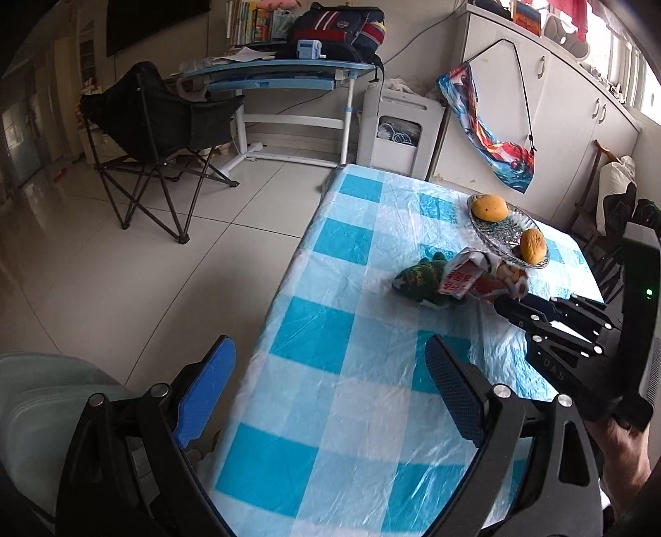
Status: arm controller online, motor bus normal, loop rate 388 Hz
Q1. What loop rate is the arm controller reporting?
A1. The reported loop rate is 388 Hz.

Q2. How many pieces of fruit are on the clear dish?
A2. Two

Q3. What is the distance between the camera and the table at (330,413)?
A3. 15.4 centimetres.

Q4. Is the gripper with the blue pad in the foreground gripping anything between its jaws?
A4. No, its jaws are open and empty.

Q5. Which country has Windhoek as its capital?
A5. Namibia

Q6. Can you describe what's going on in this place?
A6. This is a tiled room with a table covered in a blue and white checked plastic cloth, with a dish of fruit and some crumpled packaging on it. A black folding chair and a light blue desk with a bag on top stand in the background, next to white cabinets. Black gripper devices reach in from the edges, and a person's hand is visible on the right.

